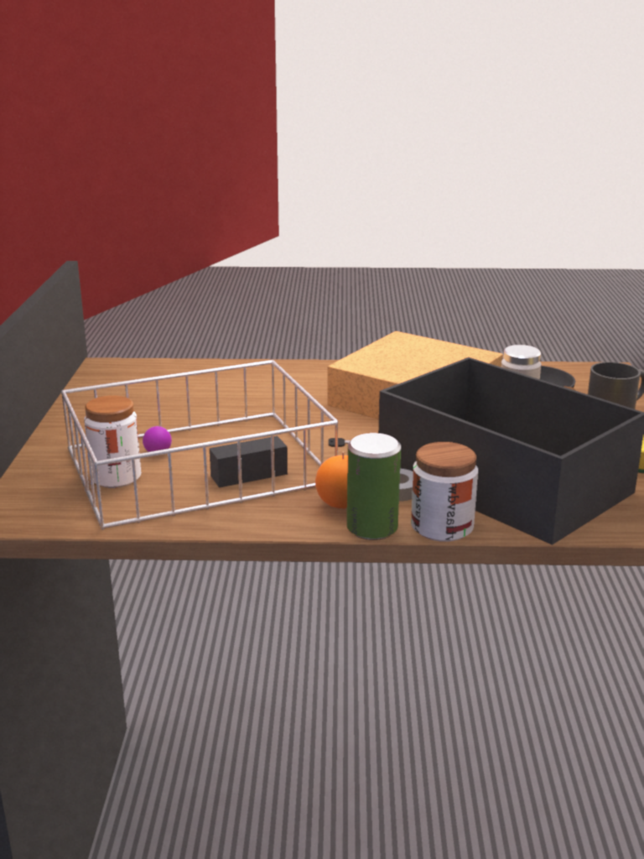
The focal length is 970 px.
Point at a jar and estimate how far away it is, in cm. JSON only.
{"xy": [444, 491], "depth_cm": 119.0}
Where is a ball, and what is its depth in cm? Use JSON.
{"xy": [157, 439], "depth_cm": 142.6}
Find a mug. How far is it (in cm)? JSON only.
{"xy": [616, 382], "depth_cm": 151.8}
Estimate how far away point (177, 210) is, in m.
5.49
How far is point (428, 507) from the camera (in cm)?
120.7
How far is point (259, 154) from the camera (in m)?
6.18
